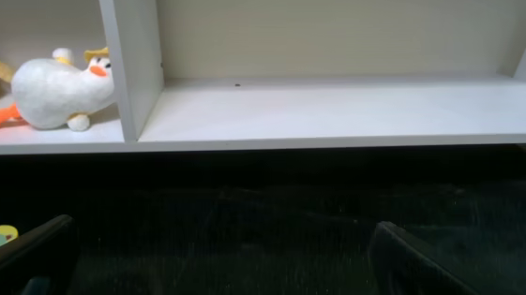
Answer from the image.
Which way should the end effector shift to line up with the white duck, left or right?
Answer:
left
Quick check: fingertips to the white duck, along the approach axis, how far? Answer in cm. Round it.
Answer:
22 cm
